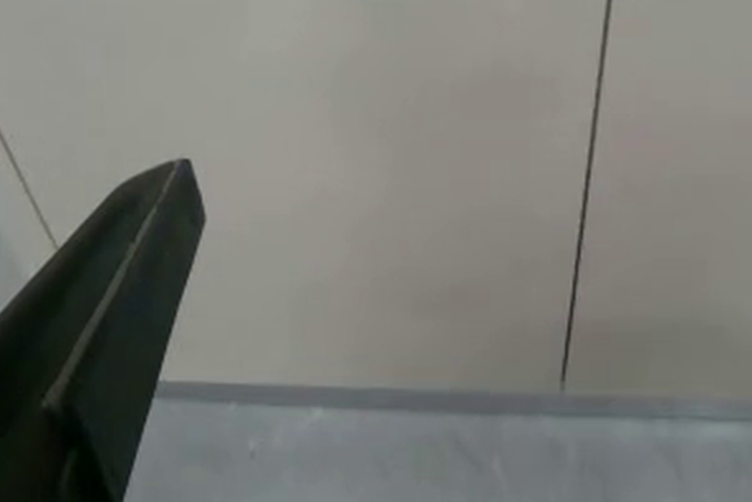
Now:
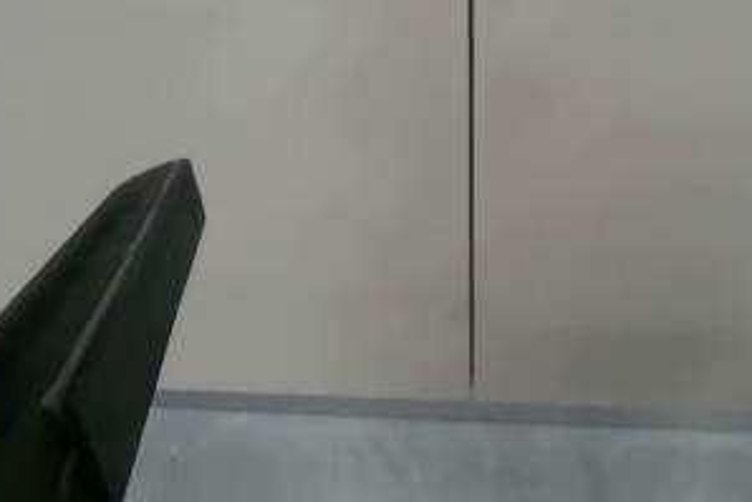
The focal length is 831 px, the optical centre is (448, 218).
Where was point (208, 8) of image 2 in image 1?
[346, 0]
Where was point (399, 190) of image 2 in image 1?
[517, 182]
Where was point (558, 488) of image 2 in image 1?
[641, 481]
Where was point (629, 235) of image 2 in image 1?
[741, 227]
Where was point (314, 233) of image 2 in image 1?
[426, 225]
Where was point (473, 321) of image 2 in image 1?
[574, 314]
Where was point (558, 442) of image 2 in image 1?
[639, 436]
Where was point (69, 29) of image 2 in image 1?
[204, 21]
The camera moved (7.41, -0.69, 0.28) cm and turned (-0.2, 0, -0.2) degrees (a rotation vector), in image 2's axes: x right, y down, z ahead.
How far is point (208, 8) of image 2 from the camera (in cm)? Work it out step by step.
Match in image 1: (346, 0)
Lens distortion: small
With the camera's turn undone = (346, 0) rotated by (0.2, 0, 0.2) degrees = (347, -3)
Disparity in x = 347 - 208 = 139 px
Pixels from centre = 347 - 448 = -101 px
Depth = (focal length * move right - pixels from centre * move ahead) / disparity = (831 * 7.41 - (-101) * 0.28) / 139 = (6157.71 - (-28.28)) / 139 = 6185.99 / 139 = 44.5 cm
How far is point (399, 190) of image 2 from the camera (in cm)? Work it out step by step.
Match in image 1: (517, 182)
Lens distortion: small
With the camera's turn undone = (517, 182) rotated by (0.2, 0, 0.2) degrees = (517, 179)
Disparity in x = 517 - 399 = 118 px
Pixels from centre = 517 - 448 = 69 px
Depth = (focal length * move right - pixels from centre * move ahead) / disparity = (831 * 7.41 - 69 * 0.28) / 118 = (6157.71 - 19.32) / 118 = 6138.39 / 118 = 52.0 cm
